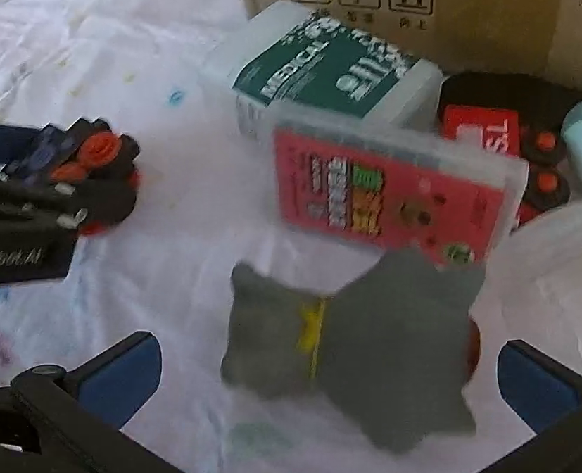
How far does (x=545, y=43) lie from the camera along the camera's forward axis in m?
0.204

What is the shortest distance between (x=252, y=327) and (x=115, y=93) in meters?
0.179

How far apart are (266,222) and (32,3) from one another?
0.940 ft

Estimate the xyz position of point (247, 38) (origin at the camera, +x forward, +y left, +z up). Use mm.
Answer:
(209, 19, 83)

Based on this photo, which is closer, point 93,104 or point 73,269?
point 73,269

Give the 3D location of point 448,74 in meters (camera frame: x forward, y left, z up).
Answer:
(0.240, -0.076, 0.079)

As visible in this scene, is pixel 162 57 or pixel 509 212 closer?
pixel 509 212

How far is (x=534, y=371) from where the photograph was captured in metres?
0.107

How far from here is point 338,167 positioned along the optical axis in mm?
170

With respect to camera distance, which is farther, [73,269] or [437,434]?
[73,269]

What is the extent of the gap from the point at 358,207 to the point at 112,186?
0.099m

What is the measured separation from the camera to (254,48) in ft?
0.671

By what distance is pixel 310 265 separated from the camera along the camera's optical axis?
197mm

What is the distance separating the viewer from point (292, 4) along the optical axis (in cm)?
21.9

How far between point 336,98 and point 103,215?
3.97 inches

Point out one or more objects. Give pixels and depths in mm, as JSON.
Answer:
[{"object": "toy block", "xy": [81, 158], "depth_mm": 204}, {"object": "red-black toy", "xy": [489, 129], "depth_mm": 186}, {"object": "medical cotton tub", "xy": [327, 74], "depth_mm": 192}, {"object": "red card case", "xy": [390, 194], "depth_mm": 169}]

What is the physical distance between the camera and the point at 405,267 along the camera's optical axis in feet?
0.492

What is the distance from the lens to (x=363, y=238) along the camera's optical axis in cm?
19.0
